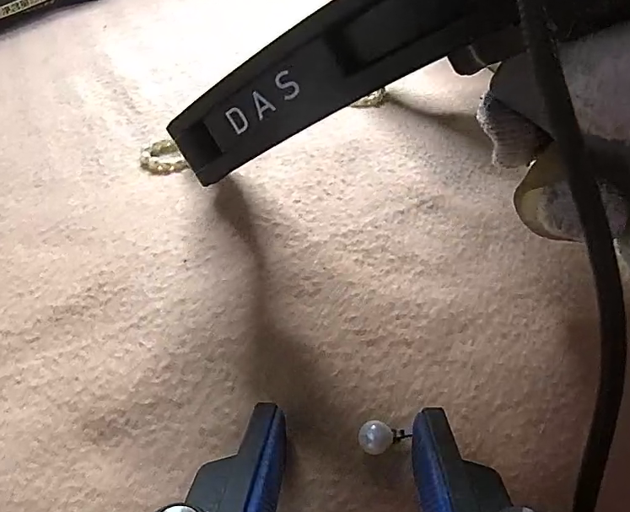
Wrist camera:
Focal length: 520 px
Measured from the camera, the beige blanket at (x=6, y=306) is 5.5 in away.
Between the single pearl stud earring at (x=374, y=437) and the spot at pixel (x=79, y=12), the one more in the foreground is the single pearl stud earring at (x=374, y=437).
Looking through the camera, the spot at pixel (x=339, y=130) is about 7.7 in away.
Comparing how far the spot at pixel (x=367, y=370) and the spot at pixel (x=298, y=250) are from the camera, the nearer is the spot at pixel (x=367, y=370).
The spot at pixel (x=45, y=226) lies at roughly 6.3 in from the camera.
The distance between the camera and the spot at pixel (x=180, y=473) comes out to 4.5 in.
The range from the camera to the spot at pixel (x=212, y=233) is 6.3 in.
